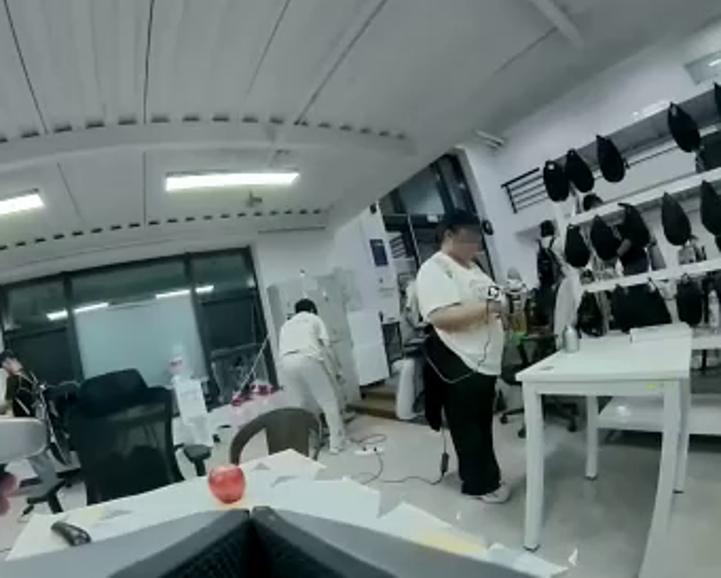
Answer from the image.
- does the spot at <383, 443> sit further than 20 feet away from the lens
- no
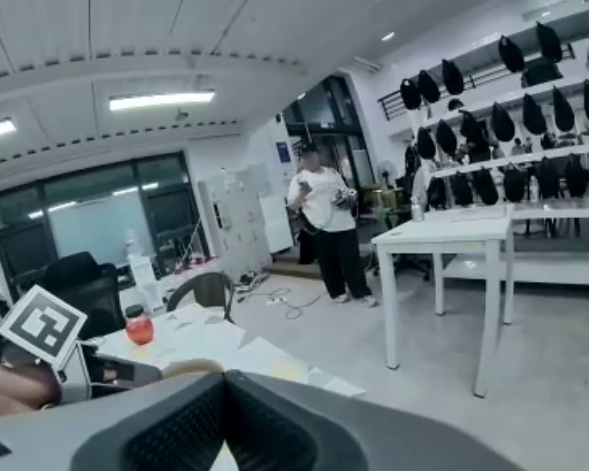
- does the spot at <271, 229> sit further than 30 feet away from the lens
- no
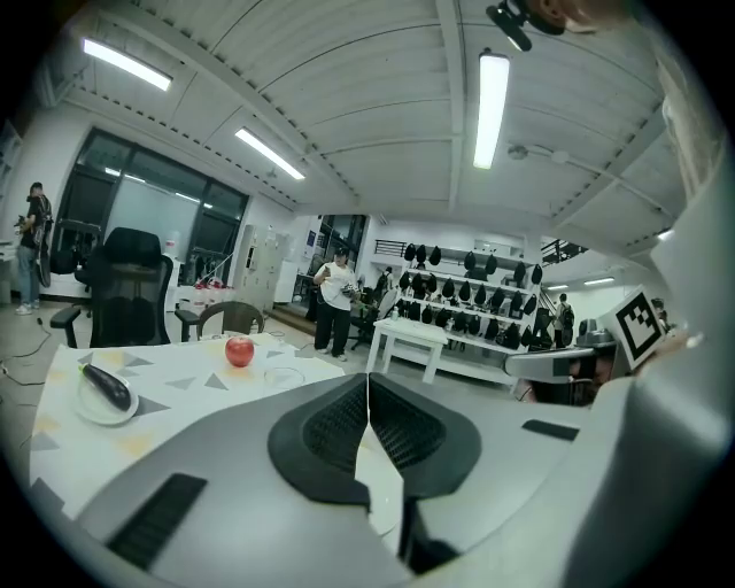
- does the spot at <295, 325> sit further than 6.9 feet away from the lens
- yes
